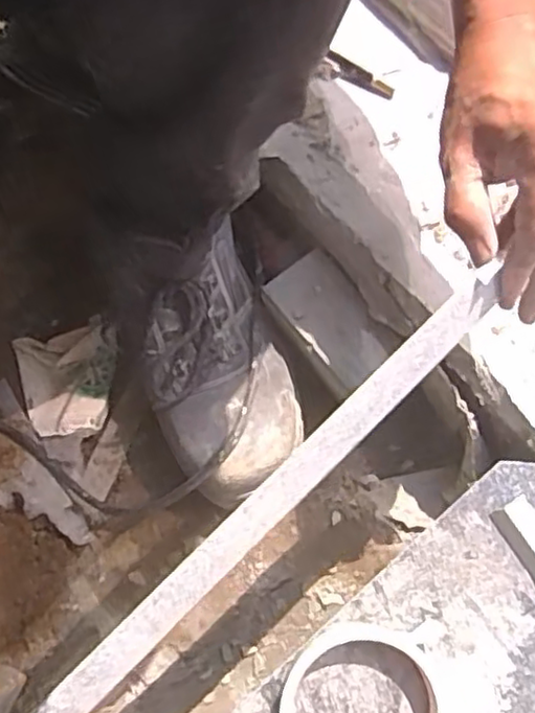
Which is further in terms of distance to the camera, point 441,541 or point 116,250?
point 116,250

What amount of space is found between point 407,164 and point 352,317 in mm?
116

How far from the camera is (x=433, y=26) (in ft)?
1.715

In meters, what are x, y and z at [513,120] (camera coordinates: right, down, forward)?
(0.115, -0.109, 0.328)

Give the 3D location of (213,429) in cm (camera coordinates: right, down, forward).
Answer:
(-3.7, 5.2, 49.9)

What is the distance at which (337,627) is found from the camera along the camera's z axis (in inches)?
15.22

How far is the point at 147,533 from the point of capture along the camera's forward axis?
0.551 m

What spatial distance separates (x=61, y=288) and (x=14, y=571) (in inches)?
9.40

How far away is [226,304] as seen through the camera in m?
0.521

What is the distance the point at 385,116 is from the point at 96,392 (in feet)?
1.009

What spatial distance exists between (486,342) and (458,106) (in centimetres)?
17.1

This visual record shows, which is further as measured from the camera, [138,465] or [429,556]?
[138,465]

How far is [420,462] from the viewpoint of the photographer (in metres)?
0.550

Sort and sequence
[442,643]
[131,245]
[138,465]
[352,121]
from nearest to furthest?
[442,643] < [131,245] < [352,121] < [138,465]

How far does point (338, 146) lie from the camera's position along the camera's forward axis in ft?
1.681

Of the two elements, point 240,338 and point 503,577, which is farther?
point 240,338

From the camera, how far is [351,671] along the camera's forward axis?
380 millimetres

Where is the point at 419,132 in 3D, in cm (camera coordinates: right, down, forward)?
(11.1, -16.2, 51.9)

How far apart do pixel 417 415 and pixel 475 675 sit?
22.0 centimetres

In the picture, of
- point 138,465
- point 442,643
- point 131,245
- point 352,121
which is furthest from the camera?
point 138,465

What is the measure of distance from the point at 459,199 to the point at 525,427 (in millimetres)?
185

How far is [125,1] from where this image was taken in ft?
0.841

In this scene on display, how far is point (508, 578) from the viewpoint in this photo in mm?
392
